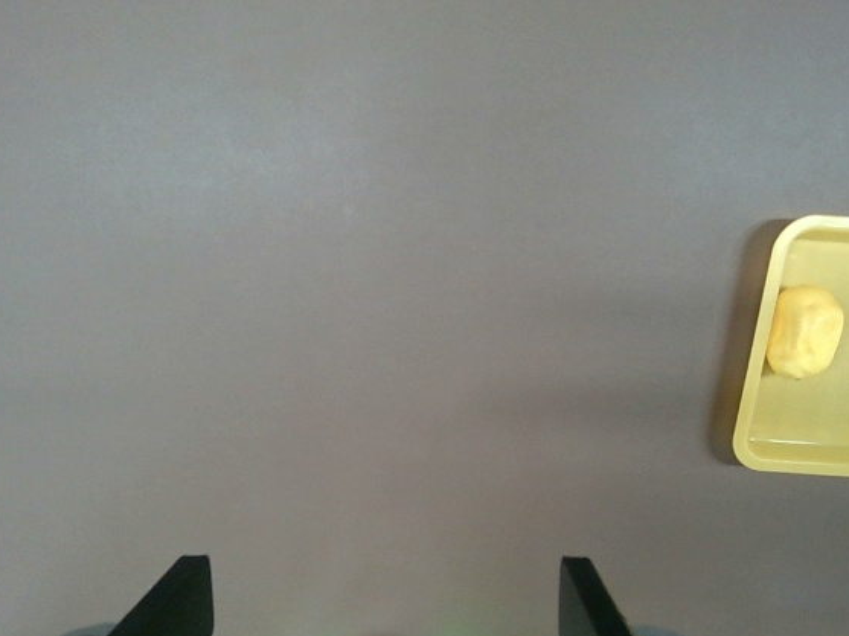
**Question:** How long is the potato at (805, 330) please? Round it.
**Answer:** roughly 4 in

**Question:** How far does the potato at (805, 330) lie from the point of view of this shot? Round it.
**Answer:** roughly 22 in

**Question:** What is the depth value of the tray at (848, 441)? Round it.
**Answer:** roughly 25 in

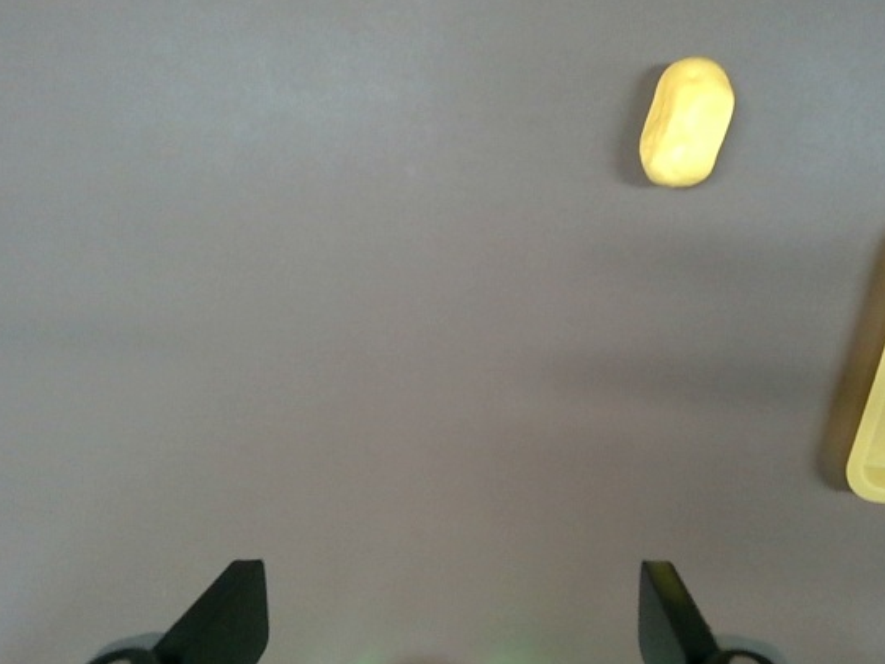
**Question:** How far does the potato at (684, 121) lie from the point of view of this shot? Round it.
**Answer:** roughly 18 in

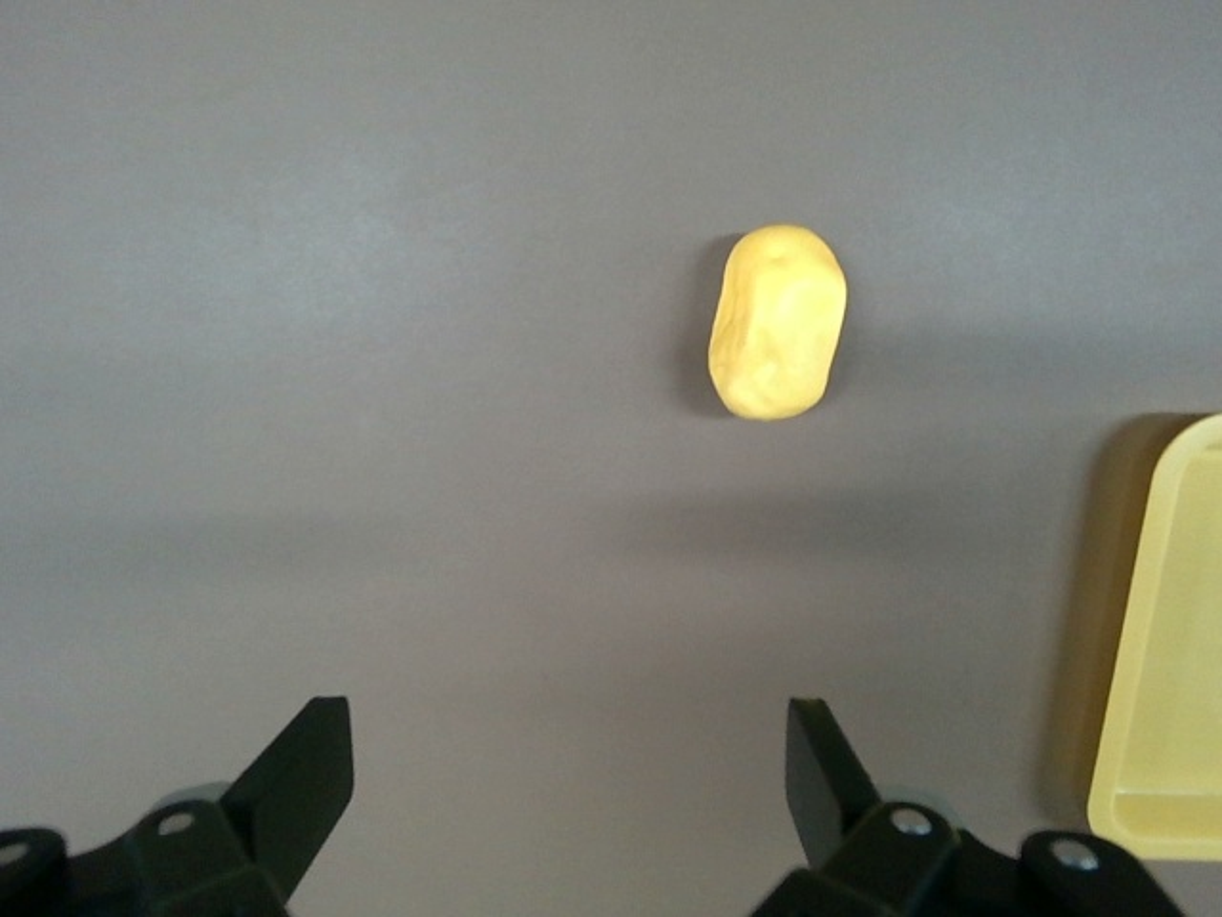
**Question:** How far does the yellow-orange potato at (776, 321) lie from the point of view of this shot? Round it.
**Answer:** roughly 13 in

